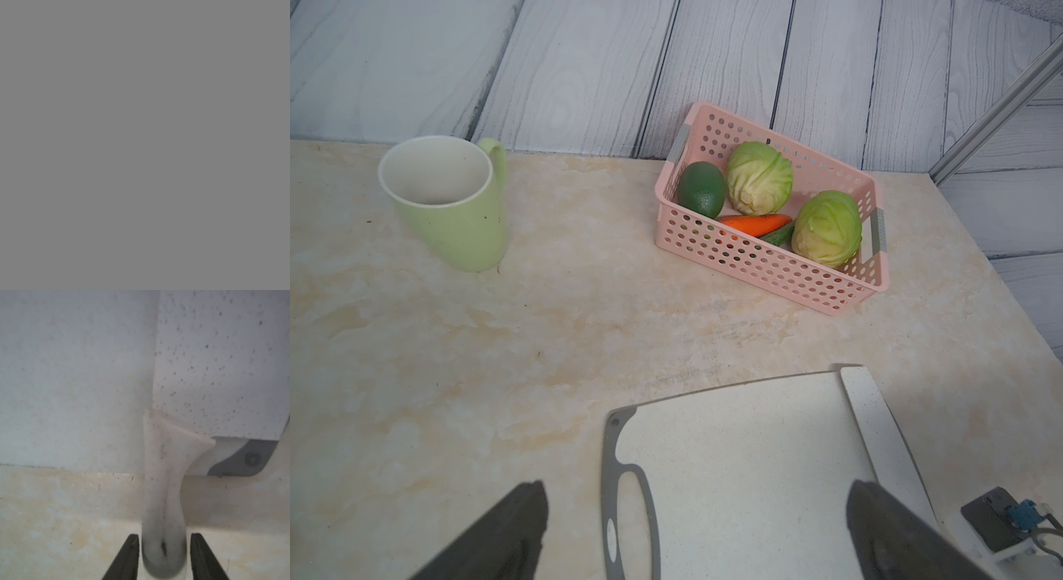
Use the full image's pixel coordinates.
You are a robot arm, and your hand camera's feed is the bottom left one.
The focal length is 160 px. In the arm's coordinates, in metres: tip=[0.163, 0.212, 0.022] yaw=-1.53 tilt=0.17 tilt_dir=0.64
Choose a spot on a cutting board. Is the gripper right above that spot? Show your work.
Cutting board: pixel (35, 377)
Going straight down, the gripper lands at: (165, 532)
Error right in the image ~ -0.063 m
Error up in the image ~ 0.080 m
Image right, in the arm's axes = (cos(yaw), sin(yaw)) = (cos(-1.53), sin(-1.53)) = (0.041, -0.999)
Image up, in the arm's axes = (-sin(yaw), cos(yaw)) = (0.999, 0.041)
Move = error right * image right + error up * image up = -0.063 * (0.041, -0.999) + 0.080 * (0.999, 0.041) = (0.077, 0.066) m
New position = tip + move = (0.163, 0.212) + (0.077, 0.066) = (0.240, 0.278) m
Length of the move = sqrt(0.077**2 + 0.066**2) = 0.101 m
Lined up (within 0.02 m)? 0.101 >= 0.02, so no
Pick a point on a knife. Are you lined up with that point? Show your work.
Knife: pixel (210, 377)
Going straight down, the gripper lands at: (165, 532)
Error right in the image ~ 0.019 m
Error up in the image ~ 0.080 m
Image right, in the arm's axes = (cos(yaw), sin(yaw)) = (cos(-1.53), sin(-1.53)) = (0.041, -0.999)
Image up, in the arm's axes = (-sin(yaw), cos(yaw)) = (0.999, 0.041)
Move = error right * image right + error up * image up = 0.019 * (0.041, -0.999) + 0.080 * (0.999, 0.041) = (0.081, -0.016) m
New position = tip + move = (0.163, 0.212) + (0.081, -0.016) = (0.244, 0.196) m
Length of the move = sqrt(0.081**2 + (-0.016)**2) = 0.083 m
Lined up (within 0.02 m)? 0.083 >= 0.02, so no
